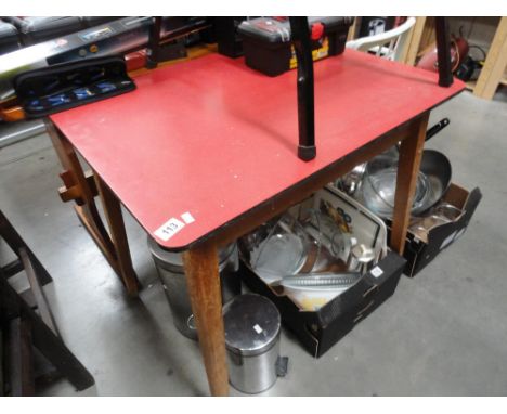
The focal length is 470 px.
I'm about to grab the vintage red topped kitchen table. How wide is it in meters?
1.02 m
How long is the black plastic tool case at pixel (x=72, y=85) in reality in meters?
0.32 m
Estimate the distance from the camera to the black plastic tool case at pixel (x=72, y=85). Use meters.
1.37 m
